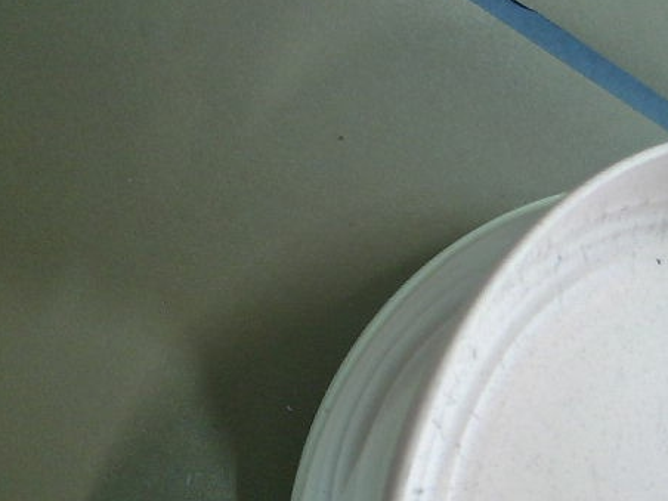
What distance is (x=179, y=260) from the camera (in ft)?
0.675

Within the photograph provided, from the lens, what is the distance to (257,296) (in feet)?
0.703

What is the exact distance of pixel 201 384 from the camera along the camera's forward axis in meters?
0.212

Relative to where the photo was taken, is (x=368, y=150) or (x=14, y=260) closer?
(x=14, y=260)

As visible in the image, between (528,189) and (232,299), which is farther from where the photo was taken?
(528,189)

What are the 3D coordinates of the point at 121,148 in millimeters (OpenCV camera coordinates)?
(-61, -29, 197)

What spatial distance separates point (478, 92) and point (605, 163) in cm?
5.7

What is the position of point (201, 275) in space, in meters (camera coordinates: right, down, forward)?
(-0.040, 0.008, 0.208)

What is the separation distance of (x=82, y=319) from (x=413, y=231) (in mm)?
107

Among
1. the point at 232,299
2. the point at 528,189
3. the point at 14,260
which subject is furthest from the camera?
the point at 528,189

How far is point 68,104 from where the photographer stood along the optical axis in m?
0.192

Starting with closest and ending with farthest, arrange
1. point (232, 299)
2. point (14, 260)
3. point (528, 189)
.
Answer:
point (14, 260) → point (232, 299) → point (528, 189)

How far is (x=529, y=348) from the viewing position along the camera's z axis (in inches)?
7.85

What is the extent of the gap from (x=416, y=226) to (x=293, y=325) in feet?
0.171

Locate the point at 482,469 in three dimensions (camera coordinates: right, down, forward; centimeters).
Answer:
(4.2, 6.1, 19.4)

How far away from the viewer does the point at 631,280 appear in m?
0.210

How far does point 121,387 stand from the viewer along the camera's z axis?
0.671ft

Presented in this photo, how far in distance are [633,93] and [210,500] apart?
0.203 meters

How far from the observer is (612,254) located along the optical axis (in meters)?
0.206

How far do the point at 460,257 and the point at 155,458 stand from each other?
0.374 ft

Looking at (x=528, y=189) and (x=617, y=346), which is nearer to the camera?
(x=617, y=346)

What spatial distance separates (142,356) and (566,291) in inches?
5.00

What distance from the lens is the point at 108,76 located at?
194 mm
